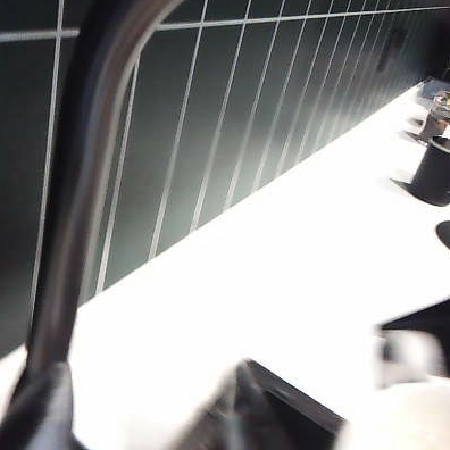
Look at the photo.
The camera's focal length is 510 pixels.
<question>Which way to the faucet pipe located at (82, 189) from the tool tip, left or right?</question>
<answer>left</answer>
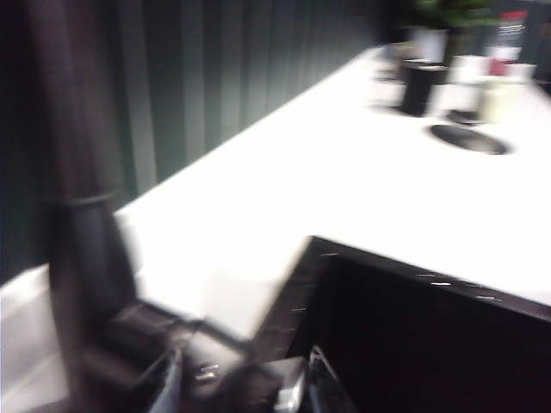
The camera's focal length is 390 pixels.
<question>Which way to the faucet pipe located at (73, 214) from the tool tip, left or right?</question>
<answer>left</answer>
